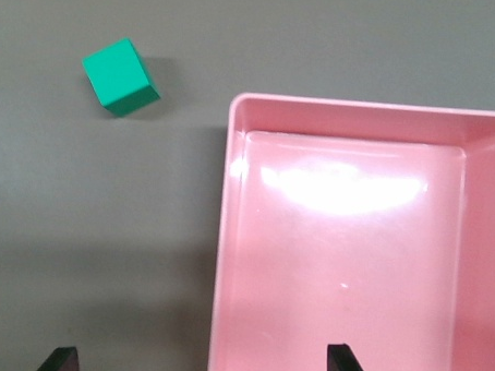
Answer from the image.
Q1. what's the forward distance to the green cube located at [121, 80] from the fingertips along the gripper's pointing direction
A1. Approx. 9.4 inches.

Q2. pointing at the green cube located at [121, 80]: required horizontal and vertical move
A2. Adjust 3.4 inches left and 5.6 inches up.

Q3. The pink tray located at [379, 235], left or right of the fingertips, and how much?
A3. For the pink tray located at [379, 235]: 6.3 inches right.

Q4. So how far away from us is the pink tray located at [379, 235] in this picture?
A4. That's 16.4 inches.

